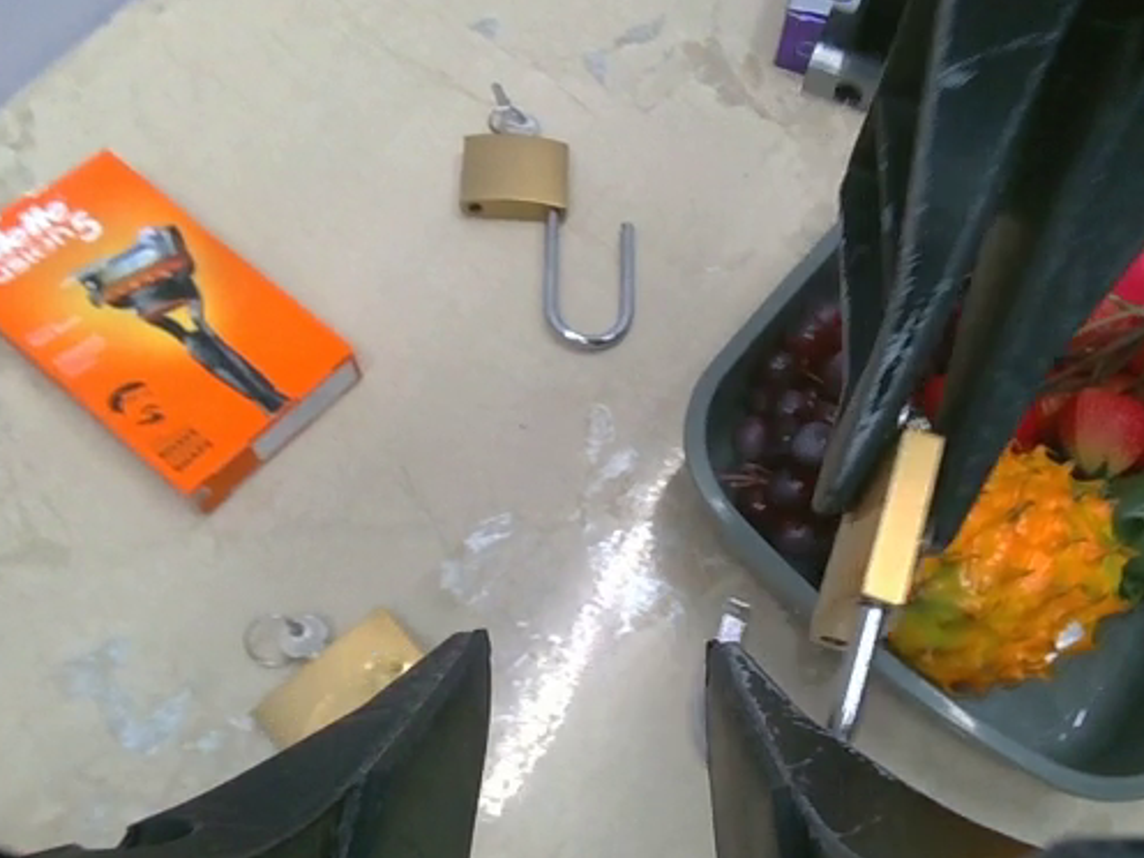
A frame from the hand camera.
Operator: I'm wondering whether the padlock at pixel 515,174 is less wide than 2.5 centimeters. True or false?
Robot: false
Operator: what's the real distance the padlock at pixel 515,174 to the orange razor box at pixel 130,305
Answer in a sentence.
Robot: As the crow flies, the padlock at pixel 515,174 to the orange razor box at pixel 130,305 is 20.0 centimeters.
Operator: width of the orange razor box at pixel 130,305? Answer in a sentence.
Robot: The orange razor box at pixel 130,305 is roughly 9.9 centimeters across.
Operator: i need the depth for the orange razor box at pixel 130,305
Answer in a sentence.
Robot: The depth of the orange razor box at pixel 130,305 is 41.5 centimeters.
